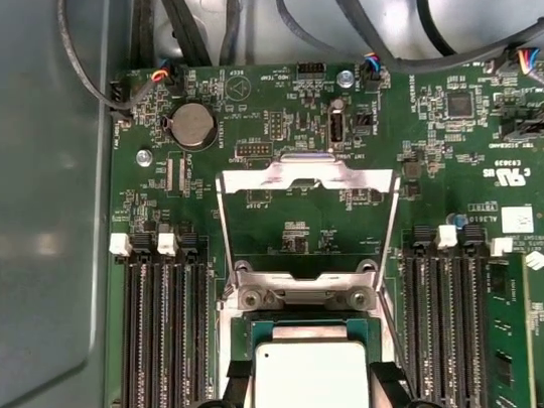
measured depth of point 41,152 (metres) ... 0.144
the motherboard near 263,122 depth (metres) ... 0.186
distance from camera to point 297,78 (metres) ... 0.186
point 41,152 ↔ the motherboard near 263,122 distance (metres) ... 0.091
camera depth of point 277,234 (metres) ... 0.180
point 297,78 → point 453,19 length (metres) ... 0.088
